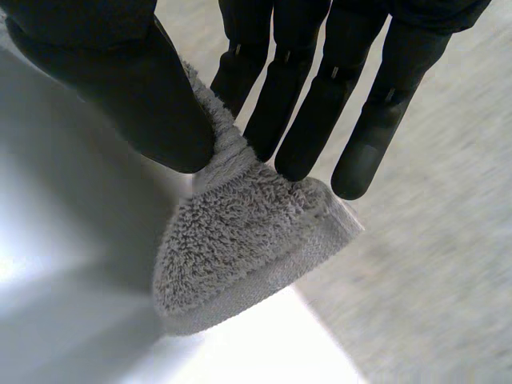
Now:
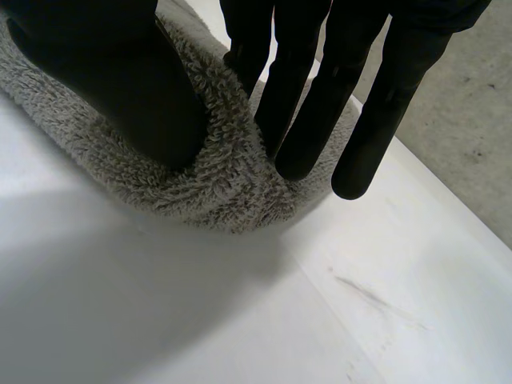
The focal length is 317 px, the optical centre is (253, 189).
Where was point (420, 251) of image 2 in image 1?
[105, 325]
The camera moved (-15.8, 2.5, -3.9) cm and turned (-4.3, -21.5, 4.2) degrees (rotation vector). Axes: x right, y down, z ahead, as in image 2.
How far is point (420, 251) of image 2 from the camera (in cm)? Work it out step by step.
Same point in image 1: (105, 325)
Lens distortion: small
Without the rotation = (105, 325) rotated by (4.3, 21.5, -4.2) degrees = (244, 292)
Disparity in x = 244 − 420 = -176 px
Pixels from centre = 244 − 253 = -9 px
Depth = (focal length × move right − pixels from centre × move ahead) ÷ disparity = (317 × (-15.8) − (-9) × (-3.9)) ÷ (-176) = (-5008.6 − 35.1) ÷ (-176) = -5043.7 ÷ (-176) = 28.7 cm
